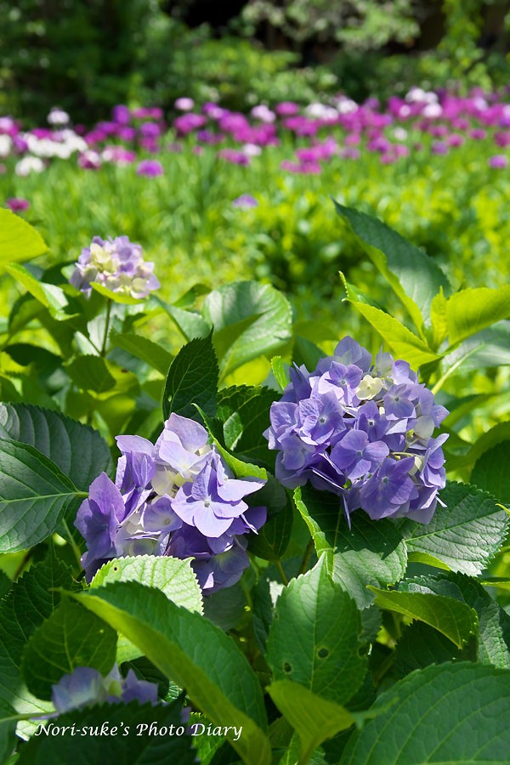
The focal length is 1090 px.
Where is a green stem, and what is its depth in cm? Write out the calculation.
Location: (106, 328)
Endpoints: (102, 355), (110, 300)
Span in the image = √((110 - 102)² + (355 - 300)²) = 56 px
Actual span ≈ 6.3 cm
Depth = focal length × actual span / span in the image = 1090 × 6.3 / 56 = 122.6 cm
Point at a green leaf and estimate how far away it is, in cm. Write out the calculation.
Location: (317, 637)
Endpoints: (303, 575), (331, 700)
Span in the image = √((331 - 303)² + (700 - 575)²) = 128 px
Actual span ≈ 9.3 cm
Depth = focal length × actual span / span in the image = 1090 × 9.3 / 128 = 79.2 cm
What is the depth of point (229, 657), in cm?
77.9
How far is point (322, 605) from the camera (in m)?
0.800
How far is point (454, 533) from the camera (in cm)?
90.1
